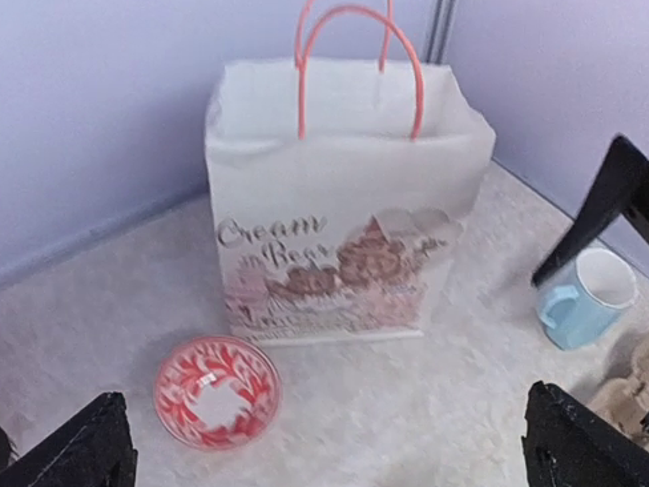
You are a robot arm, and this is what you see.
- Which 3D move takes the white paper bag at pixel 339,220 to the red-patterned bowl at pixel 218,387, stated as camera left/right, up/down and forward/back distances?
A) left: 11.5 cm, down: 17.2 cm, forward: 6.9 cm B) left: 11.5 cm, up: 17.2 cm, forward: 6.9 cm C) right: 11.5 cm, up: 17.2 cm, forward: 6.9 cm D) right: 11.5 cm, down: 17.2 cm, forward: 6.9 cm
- A) left: 11.5 cm, down: 17.2 cm, forward: 6.9 cm
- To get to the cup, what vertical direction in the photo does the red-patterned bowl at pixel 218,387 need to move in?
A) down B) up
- B) up
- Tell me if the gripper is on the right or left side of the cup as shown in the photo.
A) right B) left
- B) left
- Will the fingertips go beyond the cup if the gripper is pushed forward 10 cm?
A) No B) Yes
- A) No
